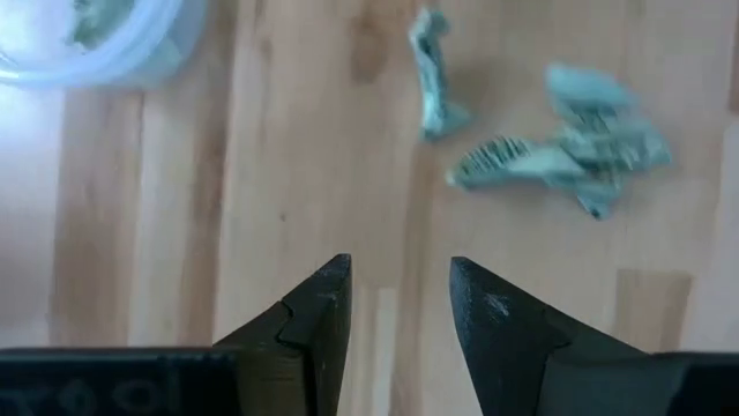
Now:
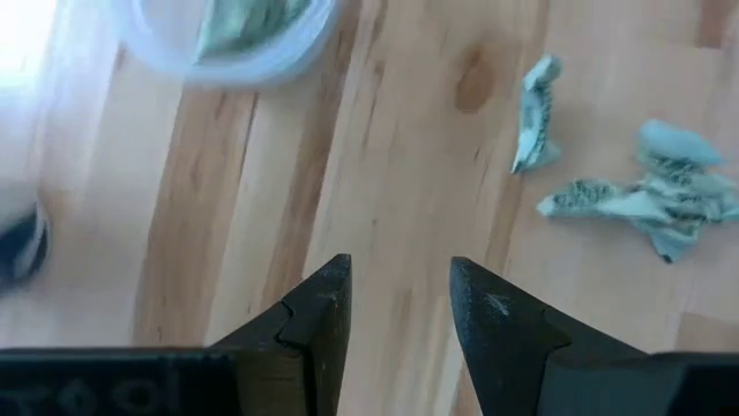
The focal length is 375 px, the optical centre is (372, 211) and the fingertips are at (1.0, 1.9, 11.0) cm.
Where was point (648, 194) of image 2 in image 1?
[560, 148]
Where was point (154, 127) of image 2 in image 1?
[39, 146]
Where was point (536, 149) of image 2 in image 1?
[440, 114]
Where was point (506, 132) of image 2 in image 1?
[409, 99]
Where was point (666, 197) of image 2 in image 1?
[583, 147]
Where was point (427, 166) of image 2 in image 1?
[332, 148]
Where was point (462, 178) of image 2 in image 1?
[370, 156]
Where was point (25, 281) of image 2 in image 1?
out of view
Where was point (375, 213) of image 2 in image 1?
[282, 206]
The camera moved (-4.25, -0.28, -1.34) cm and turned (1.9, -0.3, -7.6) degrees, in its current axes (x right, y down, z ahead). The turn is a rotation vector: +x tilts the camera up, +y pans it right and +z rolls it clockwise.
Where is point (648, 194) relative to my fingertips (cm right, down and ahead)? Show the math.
Match in image 1: (560, 148)
Lens distortion: small
Corrected for the turn = (560, 148) rotated by (-1.9, 0.3, 7.6) degrees = (568, 186)
Disparity in x = 568 - 648 = -80 px
Pixels from centre = 568 - 372 = 196 px
Depth = (focal length * move right - pixels from centre * move ahead) / disparity = (375 * (-4.25) - 196 * (-1.34)) / (-80) = (-1593.75 - (-262.64)) / (-80) = -1331.11 / (-80) = 16.6 cm
Right of the camera: about 12.4 cm
Down from the camera: about -0.8 cm
Offset = (right, down, depth) - fingertips = (12.4, -0.8, 16.6) - (1.0, 1.9, 11.0) = (11.4, -2.7, 5.6) cm
Would the fingertips close on that exact spot? no
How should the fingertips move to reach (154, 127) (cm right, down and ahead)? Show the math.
Match in image 1: (39, 146)
Lens distortion: small
Corrected for the turn = (39, 146) rotated by (-1.9, 0.3, 7.6) degrees = (55, 116)
Disparity in x = 55 - 154 = -99 px
Pixels from centre = 55 - 372 = -317 px
Depth = (focal length * move right - pixels from centre * move ahead) / disparity = (375 * (-4.25) - (-317) * (-1.34)) / (-99) = (-1593.75 - 424.78) / (-99) = -2018.53 / (-99) = 20.4 cm
Right of the camera = (x - centre x) * depth / focal length = (154 - 372) * 20.4 / 375 = -11.9 cm
Down from the camera = (y - centre y) * depth / focal length = (127 - 211) * 20.4 / 375 = -4.6 cm
Offset = (right, down, depth) - fingertips = (-11.9, -4.6, 20.4) - (1.0, 1.9, 11.0) = (-12.9, -6.5, 9.4) cm
Would the fingertips close on that exact spot? no
